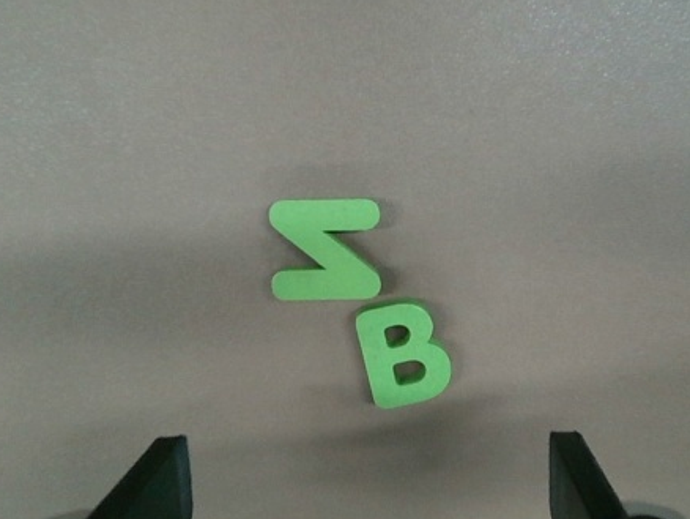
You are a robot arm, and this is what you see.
The segment joining the surface at (x=438, y=401) and the surface at (x=550, y=347) has a length of 3.9cm.
The surface at (x=438, y=401) sits 19.4cm from the camera.
The z-distance from the camera to the surface at (x=550, y=347) is 18.8cm.
The surface at (x=202, y=451) sits 20.4cm from the camera.
